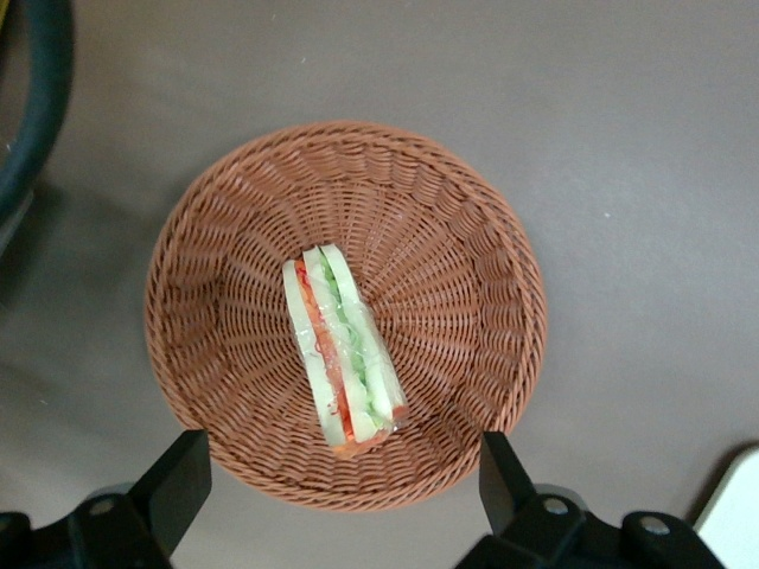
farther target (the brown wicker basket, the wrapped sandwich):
the brown wicker basket
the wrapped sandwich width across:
5.1 centimeters
